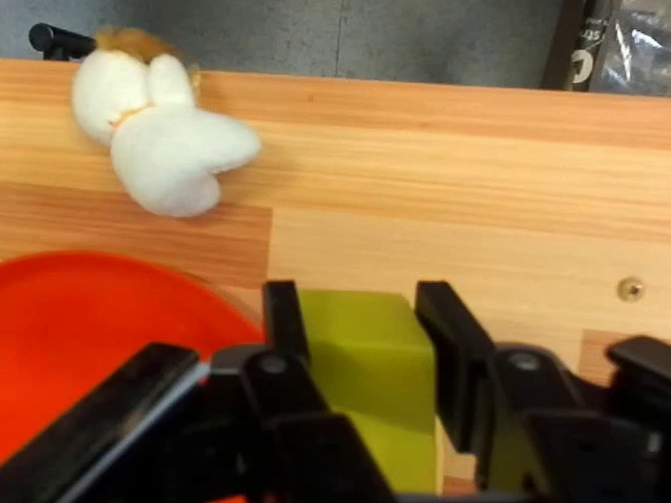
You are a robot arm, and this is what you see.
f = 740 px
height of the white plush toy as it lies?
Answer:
around 0.044 meters
